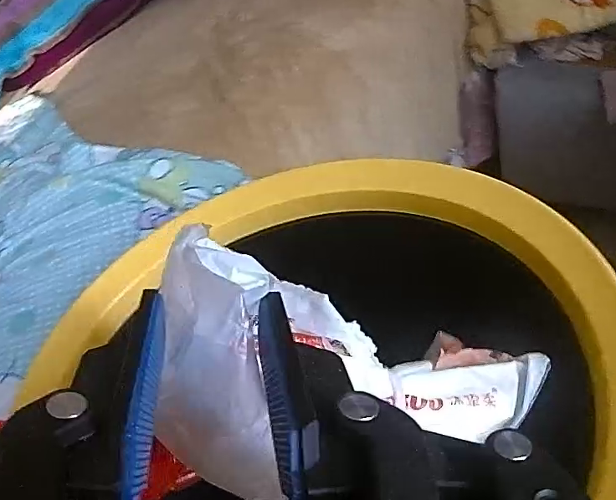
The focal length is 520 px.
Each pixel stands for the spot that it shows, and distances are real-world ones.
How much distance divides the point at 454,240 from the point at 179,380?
0.167m

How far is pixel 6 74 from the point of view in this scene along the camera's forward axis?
2.207ft

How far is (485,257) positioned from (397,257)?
0.155ft

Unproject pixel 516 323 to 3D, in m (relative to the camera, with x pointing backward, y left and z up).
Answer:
(-0.215, -0.094, -0.035)

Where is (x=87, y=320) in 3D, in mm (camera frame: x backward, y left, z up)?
(-248, 112, -39)

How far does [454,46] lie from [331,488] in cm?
69.9

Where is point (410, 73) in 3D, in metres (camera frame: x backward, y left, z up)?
(-0.558, -0.123, 0.197)

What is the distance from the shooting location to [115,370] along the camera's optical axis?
0.089 meters

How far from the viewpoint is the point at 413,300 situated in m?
0.250

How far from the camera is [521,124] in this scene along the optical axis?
26.55 inches

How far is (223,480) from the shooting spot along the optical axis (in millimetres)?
118

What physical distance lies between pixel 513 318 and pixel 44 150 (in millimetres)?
491

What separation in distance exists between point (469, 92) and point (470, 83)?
1.4 centimetres

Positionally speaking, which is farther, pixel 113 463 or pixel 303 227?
pixel 303 227

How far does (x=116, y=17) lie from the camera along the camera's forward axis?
772 mm

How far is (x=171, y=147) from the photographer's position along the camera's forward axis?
1.345ft

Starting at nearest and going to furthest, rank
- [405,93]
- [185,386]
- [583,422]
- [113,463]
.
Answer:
[113,463], [185,386], [583,422], [405,93]

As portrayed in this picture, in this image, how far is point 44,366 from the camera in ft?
0.745

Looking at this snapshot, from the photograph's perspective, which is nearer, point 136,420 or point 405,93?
point 136,420

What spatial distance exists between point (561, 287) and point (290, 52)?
0.371m

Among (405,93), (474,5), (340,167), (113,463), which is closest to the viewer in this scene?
(113,463)

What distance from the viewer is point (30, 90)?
712 millimetres

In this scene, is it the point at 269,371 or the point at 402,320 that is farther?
the point at 402,320
